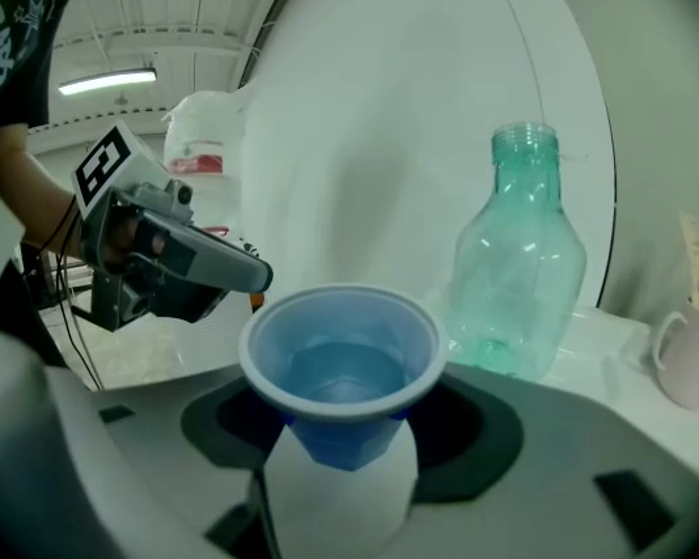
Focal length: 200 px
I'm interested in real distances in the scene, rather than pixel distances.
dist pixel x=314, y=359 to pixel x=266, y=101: 167 cm.
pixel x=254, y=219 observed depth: 153 cm.
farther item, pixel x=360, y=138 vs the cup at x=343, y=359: Pixel x=360, y=138.
